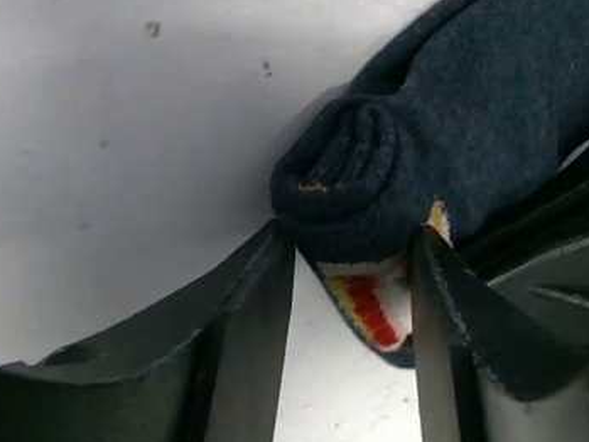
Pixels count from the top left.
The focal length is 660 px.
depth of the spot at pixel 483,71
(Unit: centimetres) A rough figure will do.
16 cm
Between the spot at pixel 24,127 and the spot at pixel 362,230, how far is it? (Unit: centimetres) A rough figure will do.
7 cm
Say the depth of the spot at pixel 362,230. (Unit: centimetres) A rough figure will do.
14 cm
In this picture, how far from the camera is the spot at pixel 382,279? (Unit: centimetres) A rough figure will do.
15 cm
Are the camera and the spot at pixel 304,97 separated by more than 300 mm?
no
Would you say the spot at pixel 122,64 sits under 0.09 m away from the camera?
no
